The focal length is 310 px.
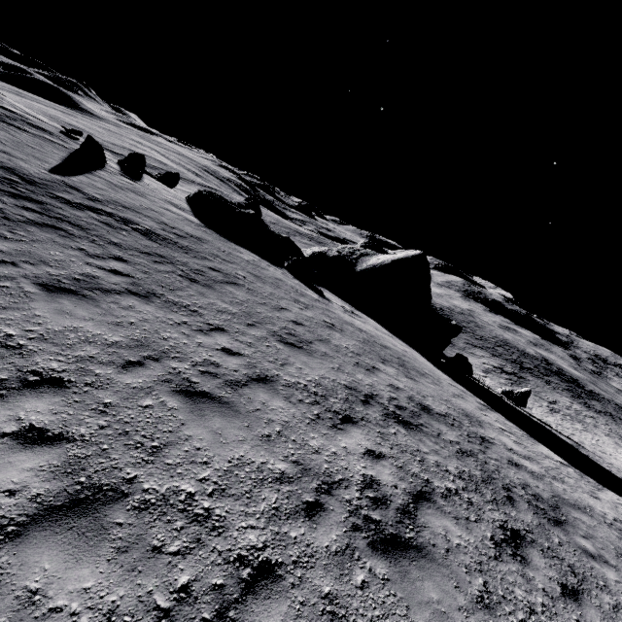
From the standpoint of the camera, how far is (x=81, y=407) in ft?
15.1

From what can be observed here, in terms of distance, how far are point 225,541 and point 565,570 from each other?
6964 millimetres

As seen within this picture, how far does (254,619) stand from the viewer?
3316mm

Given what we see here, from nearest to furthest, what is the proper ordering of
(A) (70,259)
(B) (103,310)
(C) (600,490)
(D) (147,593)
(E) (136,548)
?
(D) (147,593) < (E) (136,548) < (B) (103,310) < (A) (70,259) < (C) (600,490)

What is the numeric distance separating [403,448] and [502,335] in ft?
249

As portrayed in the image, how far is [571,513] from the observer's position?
845 cm

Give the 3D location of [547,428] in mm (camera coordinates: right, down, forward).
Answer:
(13697, 6778, 18000)

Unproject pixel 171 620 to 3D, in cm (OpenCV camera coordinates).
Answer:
(-136, 301, 303)

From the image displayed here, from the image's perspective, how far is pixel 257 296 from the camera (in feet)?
39.6

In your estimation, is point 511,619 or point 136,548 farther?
point 511,619

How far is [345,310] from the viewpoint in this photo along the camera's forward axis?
18062 millimetres

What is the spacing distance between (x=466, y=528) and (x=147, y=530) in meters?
5.70

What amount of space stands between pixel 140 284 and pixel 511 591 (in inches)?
410

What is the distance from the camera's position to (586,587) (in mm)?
6062

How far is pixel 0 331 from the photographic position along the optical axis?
518 cm

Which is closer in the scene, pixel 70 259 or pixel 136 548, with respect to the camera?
pixel 136 548

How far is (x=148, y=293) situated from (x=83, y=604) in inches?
271

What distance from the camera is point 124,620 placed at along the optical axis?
2.89m

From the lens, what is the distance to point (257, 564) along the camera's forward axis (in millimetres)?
3801

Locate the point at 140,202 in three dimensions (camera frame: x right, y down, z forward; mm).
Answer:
(-8972, -5700, 16359)

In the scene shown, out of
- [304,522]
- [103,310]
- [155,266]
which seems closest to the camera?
[304,522]

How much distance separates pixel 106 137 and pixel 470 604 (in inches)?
4049

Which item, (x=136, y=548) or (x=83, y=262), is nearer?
(x=136, y=548)
